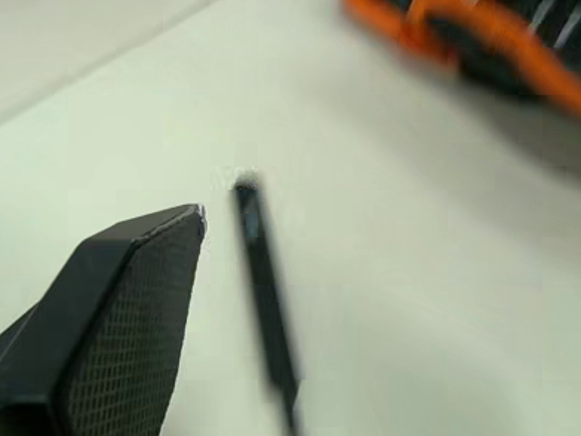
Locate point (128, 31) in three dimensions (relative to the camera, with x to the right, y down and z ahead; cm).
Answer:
(-7.2, -8.3, 26.1)

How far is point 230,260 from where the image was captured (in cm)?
18.6

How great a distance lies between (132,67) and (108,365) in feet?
0.654

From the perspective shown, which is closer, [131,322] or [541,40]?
[131,322]

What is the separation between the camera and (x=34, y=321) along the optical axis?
0.067 m

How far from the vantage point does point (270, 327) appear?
0.172m

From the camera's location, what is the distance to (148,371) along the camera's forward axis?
0.261 feet

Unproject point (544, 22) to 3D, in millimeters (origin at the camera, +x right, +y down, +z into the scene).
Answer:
(108, -83, 231)

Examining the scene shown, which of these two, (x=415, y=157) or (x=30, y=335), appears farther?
(x=415, y=157)

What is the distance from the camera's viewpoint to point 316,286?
178mm

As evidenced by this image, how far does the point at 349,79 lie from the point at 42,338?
0.185m

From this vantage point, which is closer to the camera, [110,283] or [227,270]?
[110,283]

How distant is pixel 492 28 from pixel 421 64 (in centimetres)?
4.3

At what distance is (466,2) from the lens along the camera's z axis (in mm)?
196

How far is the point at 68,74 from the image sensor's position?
24.6 cm

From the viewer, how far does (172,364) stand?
91 millimetres

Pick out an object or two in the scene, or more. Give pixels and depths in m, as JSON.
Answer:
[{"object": "slim black tweezer", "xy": [267, 328], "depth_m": 0.172}]

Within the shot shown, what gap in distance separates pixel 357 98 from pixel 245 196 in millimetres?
61
